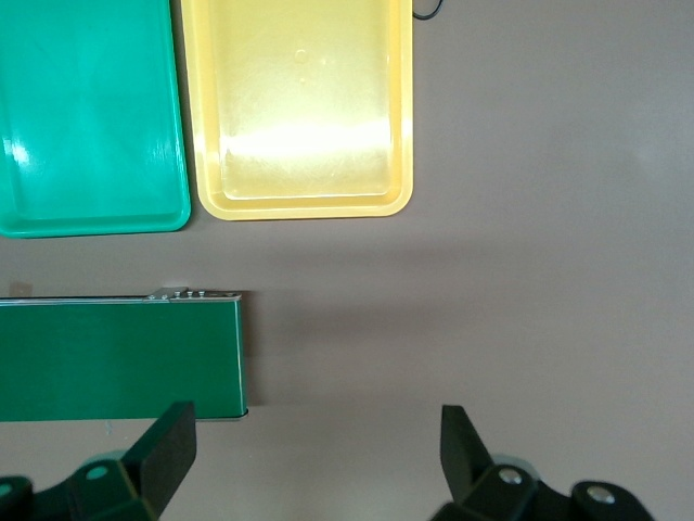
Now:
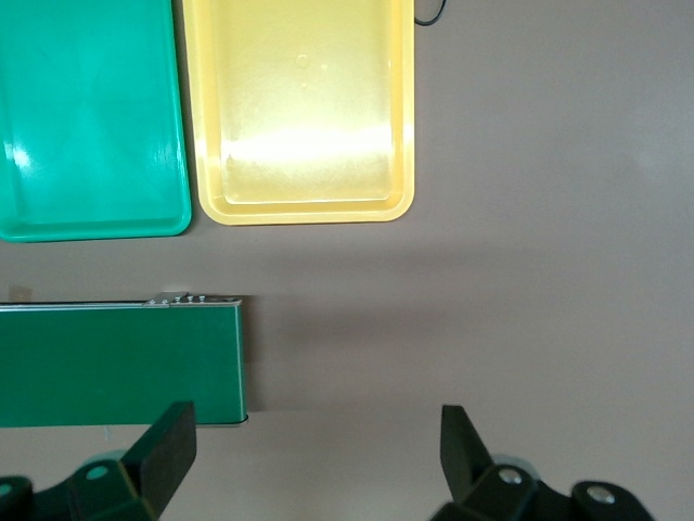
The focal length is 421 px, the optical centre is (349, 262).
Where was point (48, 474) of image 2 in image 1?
[48, 473]
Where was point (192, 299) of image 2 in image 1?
[192, 294]
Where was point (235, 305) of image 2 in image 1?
[235, 300]
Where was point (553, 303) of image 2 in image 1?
[551, 297]
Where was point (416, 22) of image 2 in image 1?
[415, 16]
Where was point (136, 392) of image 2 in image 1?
[136, 387]
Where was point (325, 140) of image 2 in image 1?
[324, 135]
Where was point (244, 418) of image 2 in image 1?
[244, 412]
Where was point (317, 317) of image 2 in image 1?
[316, 312]
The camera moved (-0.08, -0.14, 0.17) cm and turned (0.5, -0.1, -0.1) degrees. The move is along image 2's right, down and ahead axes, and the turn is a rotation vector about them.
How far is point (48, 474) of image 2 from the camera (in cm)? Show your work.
In image 1: (48, 473)
Lens distortion: small
With the camera's turn undone = (48, 473) rotated by (-0.5, 0.1, 0.1) degrees = (47, 477)
Parallax in y = 477 − 474 = 3 px, too small to triangulate
Depth ≈ 59.3 cm
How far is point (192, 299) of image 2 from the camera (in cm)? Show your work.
In image 1: (192, 294)
Lens distortion: small
With the camera's turn undone = (192, 294) rotated by (-0.5, 0.1, 0.1) degrees = (193, 297)
Parallax in y = 297 − 299 = -2 px, too small to triangulate
Depth ≈ 50.4 cm
